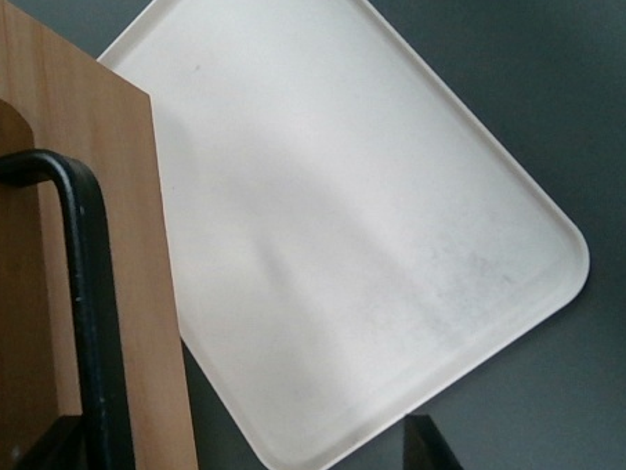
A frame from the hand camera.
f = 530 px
### Compute the depth of the spot at x=368, y=137 in camera coordinates.
Around 39.3 cm

### Could you estimate how far the handle @ x=91, y=326 is from the camera?
Around 13.5 cm

### What's the camera depth reading for the spot at x=313, y=414?
Around 38.9 cm

### What's the z-distance of the spot at x=94, y=281 from the camera?
Around 14.0 cm

